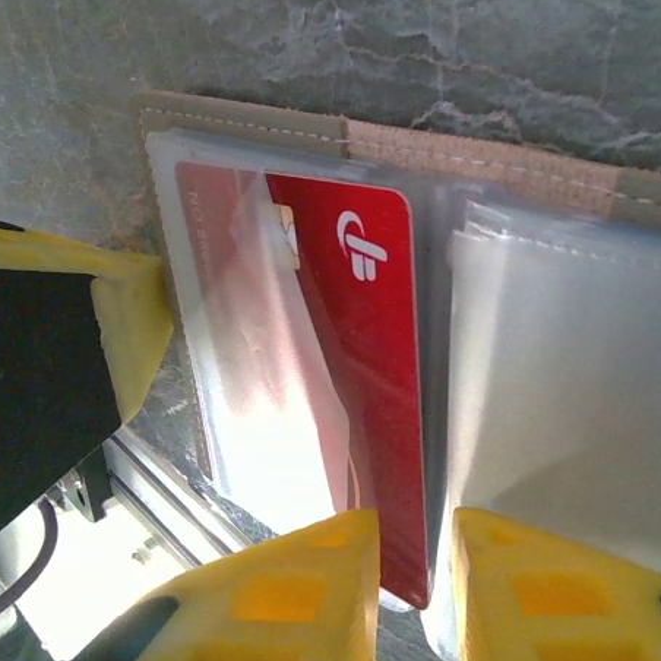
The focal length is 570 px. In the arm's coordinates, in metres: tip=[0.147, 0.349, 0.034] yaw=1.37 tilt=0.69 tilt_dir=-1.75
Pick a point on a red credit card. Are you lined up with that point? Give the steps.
Red credit card: at (373, 367)
Spot straight below the gripper: (460, 491)
Error right in the image ≈ -0.019 m
Error up in the image ≈ 0.021 m
Image right, in the arm's axes = (cos(yaw), sin(yaw)) = (cos(1.37), sin(1.37)) = (0.199, 0.980)
Image up, in the arm's axes = (-sin(yaw), cos(yaw)) = (-0.980, 0.199)
Move = error right × image right + error up × image up = -0.019 × (0.199, 0.980) + 0.021 × (-0.980, 0.199) = (-0.024, -0.014) m
New position = tip + move = (0.147, 0.349) + (-0.024, -0.014) = (0.123, 0.335) m
Length of the move = √((-0.024)² + (-0.014)²) = 0.028 m
Lined up (within 0.02 m)? 0.028 ≥ 0.02, so no
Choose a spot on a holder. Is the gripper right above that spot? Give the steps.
Holder: at (291, 353)
Spot straight below the gripper: (460, 491)
Error right in the image ≈ -0.041 m
Error up in the image ≈ 0.015 m
Image right, in the arm's axes = (cos(yaw), sin(yaw)) = (cos(1.37), sin(1.37)) = (0.199, 0.980)
Image up, in the arm's axes = (-sin(yaw), cos(yaw)) = (-0.980, 0.199)
Move = error right × image right + error up × image up = -0.041 × (0.199, 0.980) + 0.015 × (-0.980, 0.199) = (-0.023, -0.037) m
New position = tip + move = (0.147, 0.349) + (-0.023, -0.037) = (0.124, 0.312) m
Length of the move = √((-0.023)² + (-0.037)²) = 0.044 m
Lined up (within 0.02 m)? 0.044 ≥ 0.02, so no
